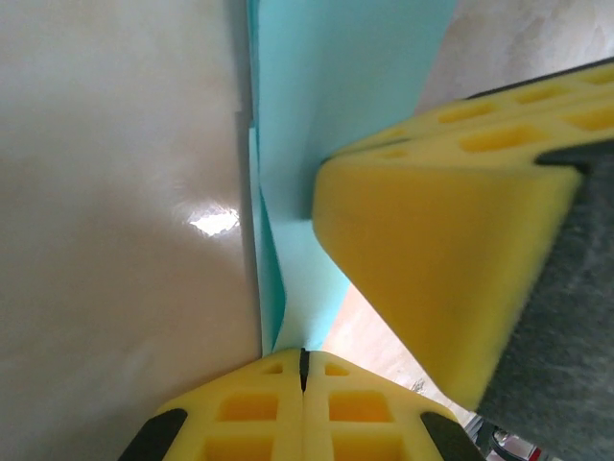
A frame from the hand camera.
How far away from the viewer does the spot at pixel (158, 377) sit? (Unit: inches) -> Approximately 2.7 inches
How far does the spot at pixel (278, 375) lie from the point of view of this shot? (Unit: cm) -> Approximately 7.7 centimeters
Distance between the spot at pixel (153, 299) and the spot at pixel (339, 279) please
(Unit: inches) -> Approximately 1.7 inches
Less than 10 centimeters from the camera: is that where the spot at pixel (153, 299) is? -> Yep
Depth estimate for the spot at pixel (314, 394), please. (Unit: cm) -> Approximately 6.9 centimeters
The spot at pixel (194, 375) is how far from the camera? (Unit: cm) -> Approximately 7.4 centimeters
